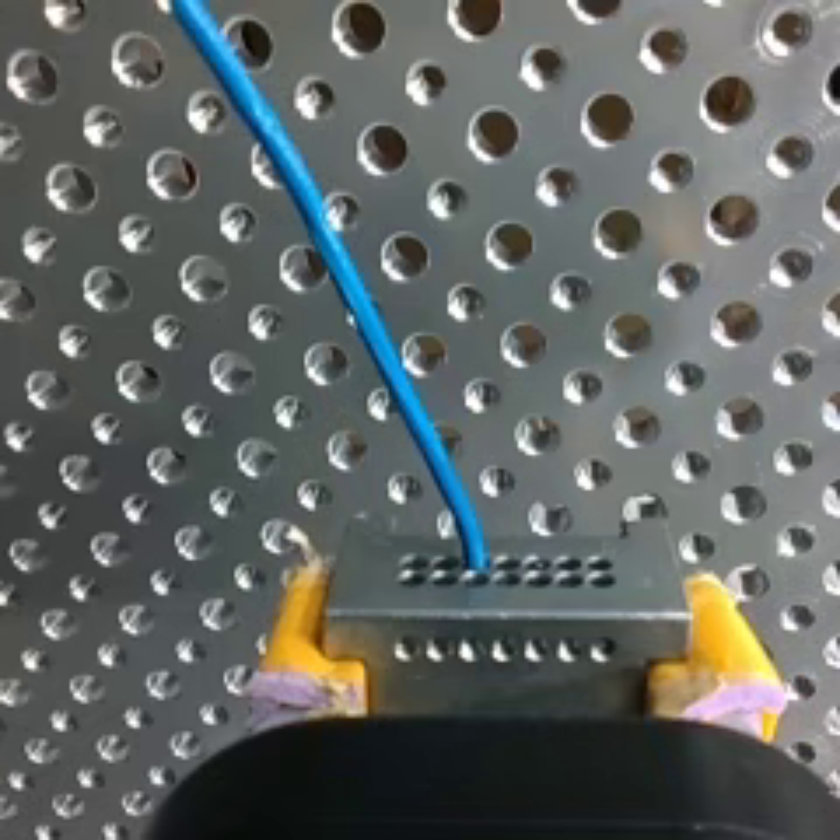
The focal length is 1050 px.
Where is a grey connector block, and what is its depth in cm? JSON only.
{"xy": [533, 638], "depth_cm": 11.7}
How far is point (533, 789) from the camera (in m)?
0.078
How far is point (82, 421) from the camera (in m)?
0.221
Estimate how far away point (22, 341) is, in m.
0.213
